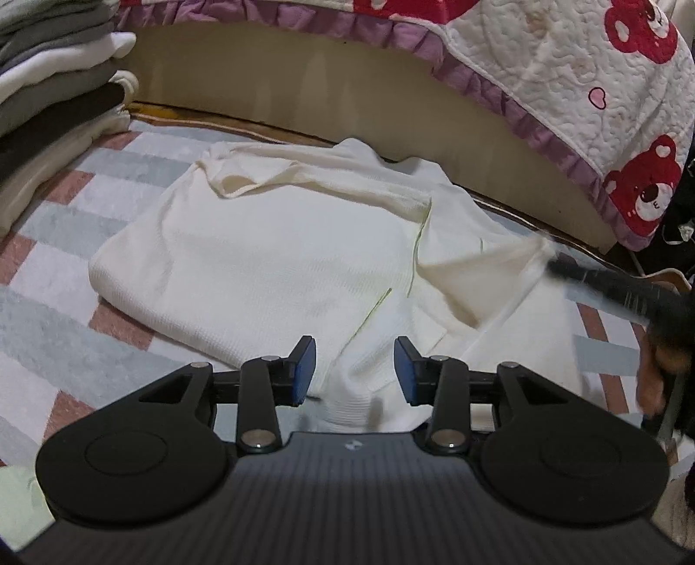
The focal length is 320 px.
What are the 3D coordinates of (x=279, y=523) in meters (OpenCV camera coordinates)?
(-0.012, 0.039, 0.041)

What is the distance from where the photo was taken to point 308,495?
0.157 ft

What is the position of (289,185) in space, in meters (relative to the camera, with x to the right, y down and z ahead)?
(-0.075, -0.114, 0.369)

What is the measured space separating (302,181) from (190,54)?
35.6 cm

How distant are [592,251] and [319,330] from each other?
643mm

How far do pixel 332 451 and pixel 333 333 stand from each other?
0.680 ft

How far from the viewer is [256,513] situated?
43 mm

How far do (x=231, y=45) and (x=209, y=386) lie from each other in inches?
21.61

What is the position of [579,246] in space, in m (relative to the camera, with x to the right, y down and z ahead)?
(0.482, -0.076, 0.565)

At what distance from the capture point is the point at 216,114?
497 mm

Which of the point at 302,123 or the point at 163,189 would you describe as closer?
the point at 163,189

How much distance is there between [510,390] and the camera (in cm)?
8.1

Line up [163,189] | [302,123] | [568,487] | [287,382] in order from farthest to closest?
[302,123], [163,189], [287,382], [568,487]

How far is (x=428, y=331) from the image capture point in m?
0.29

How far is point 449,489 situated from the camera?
49mm

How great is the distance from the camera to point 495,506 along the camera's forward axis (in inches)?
1.68

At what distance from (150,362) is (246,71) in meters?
0.47

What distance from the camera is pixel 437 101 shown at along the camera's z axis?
1.474 ft

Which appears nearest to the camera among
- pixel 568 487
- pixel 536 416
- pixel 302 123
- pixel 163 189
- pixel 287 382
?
pixel 568 487

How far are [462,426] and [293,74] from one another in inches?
21.51

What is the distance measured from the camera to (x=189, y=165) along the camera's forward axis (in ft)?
1.25
